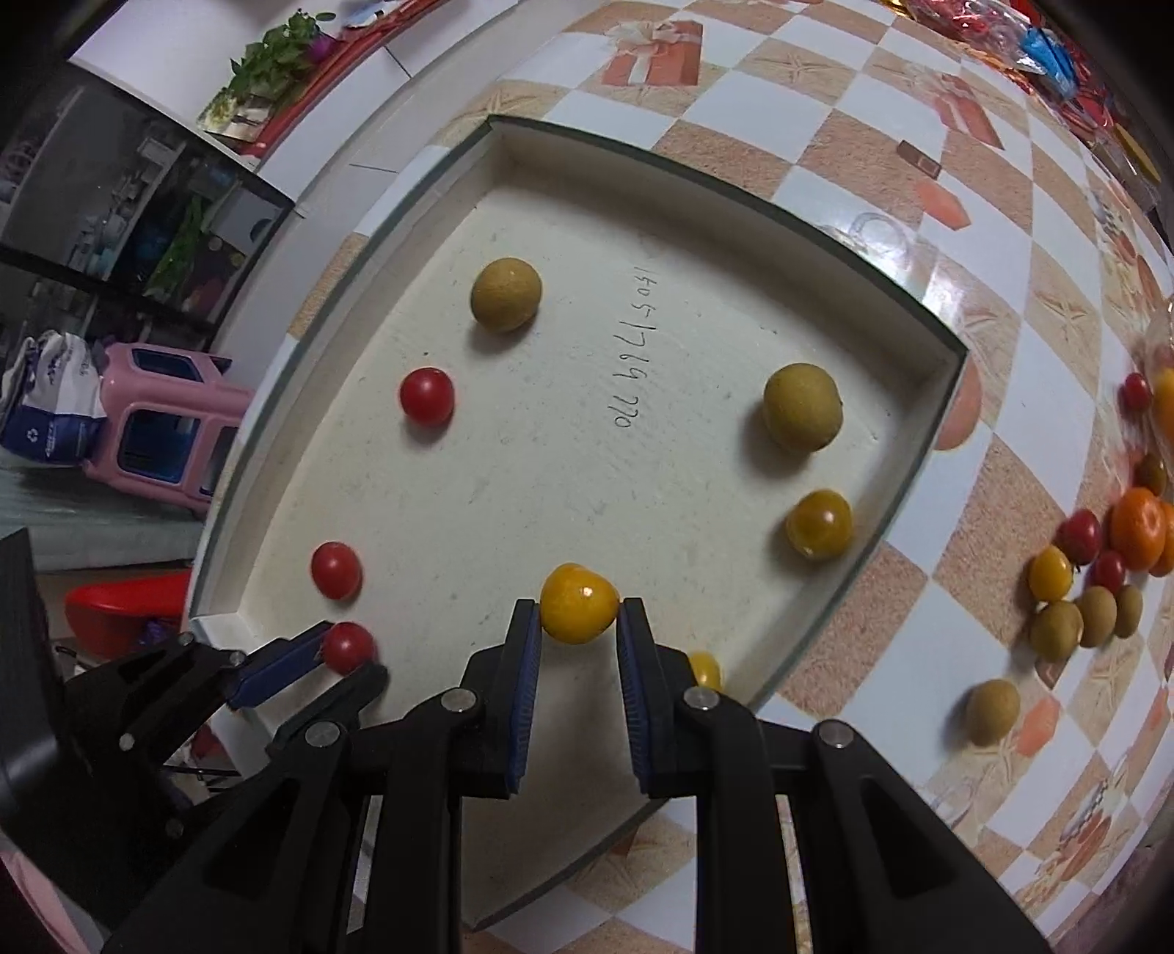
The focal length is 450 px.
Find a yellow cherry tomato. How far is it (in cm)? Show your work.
Position in the image: (577, 604)
Endpoints: (558, 641), (594, 572)
Apparent span = sqrt((594 - 558)^2 + (641 - 572)^2) = 78 px
True span ≈ 2.0 cm
Distance = focal length * true span / apparent span = 450 * 2.0 / 78 = 11.5 cm
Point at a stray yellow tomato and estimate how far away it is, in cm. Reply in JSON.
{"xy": [711, 671], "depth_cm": 12.7}
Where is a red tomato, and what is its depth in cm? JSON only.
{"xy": [336, 568], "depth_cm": 15.9}
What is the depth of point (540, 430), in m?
0.159
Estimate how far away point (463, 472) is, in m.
0.165
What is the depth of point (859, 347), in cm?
13.3
